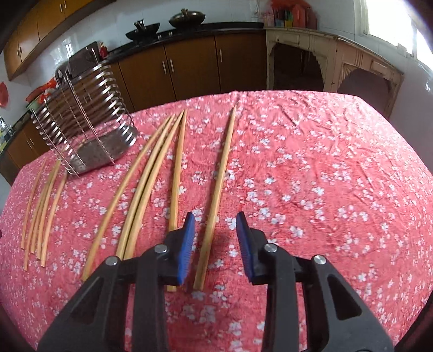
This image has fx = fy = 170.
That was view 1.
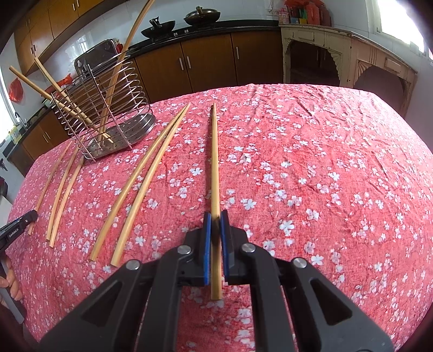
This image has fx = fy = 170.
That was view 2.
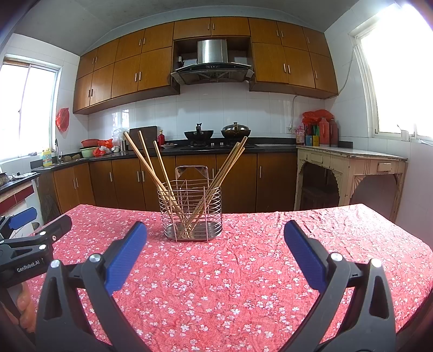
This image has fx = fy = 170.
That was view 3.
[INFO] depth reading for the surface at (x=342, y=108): 1.452 m.
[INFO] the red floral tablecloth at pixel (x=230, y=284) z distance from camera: 0.238 m.
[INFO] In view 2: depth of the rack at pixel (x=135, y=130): 0.232 m.
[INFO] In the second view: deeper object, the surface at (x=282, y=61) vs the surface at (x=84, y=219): The surface at (x=282, y=61).
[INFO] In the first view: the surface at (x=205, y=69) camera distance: 1.087 m.
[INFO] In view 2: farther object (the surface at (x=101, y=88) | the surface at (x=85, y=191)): The surface at (x=101, y=88).
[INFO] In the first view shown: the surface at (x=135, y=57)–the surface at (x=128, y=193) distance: 1.254 m.
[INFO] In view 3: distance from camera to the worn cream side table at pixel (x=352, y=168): 0.670 m.
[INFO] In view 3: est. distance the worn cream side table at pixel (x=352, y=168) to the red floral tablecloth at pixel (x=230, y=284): 0.859 m.
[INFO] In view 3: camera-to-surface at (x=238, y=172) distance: 1.512 m.
